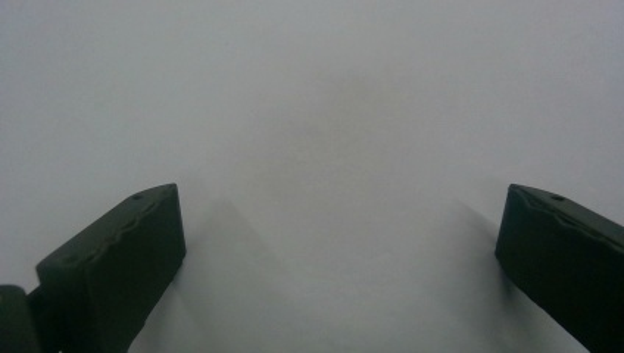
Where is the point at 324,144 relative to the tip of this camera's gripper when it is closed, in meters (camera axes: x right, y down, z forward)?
(-0.004, -0.018, 0.000)

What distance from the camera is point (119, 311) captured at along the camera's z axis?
0.06 m

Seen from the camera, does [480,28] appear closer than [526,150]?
No

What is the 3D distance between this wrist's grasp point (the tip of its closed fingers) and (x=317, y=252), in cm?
2.4

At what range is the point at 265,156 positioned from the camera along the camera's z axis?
11.0 cm

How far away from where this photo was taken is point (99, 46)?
135 millimetres

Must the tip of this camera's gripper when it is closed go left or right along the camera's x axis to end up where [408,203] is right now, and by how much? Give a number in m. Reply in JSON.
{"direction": "right", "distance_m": 0.022}

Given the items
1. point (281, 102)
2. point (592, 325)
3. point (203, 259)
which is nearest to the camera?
point (592, 325)

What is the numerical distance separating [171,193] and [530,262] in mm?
87

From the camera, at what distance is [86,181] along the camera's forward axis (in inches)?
4.18

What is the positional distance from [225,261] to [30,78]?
11.3 cm

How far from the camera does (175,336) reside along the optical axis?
85 millimetres

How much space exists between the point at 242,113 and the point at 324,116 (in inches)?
1.20

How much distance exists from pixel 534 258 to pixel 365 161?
55 millimetres

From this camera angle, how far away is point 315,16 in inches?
5.64

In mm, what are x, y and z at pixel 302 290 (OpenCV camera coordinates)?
(-3, 32, 90)

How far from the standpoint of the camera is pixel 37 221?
0.328ft

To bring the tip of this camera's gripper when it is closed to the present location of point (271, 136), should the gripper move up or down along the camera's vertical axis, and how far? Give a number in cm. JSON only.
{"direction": "up", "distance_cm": 2.1}

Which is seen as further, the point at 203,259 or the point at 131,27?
the point at 131,27

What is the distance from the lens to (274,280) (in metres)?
0.09

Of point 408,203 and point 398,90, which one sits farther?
point 398,90

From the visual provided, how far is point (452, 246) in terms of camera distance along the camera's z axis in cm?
9.6

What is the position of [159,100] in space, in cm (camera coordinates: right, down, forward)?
(-5.8, -2.9, 12.2)

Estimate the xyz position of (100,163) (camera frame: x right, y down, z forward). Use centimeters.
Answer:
(-7.2, -0.4, 10.9)

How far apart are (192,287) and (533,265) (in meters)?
0.09

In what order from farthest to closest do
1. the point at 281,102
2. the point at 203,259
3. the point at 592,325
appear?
the point at 281,102
the point at 203,259
the point at 592,325
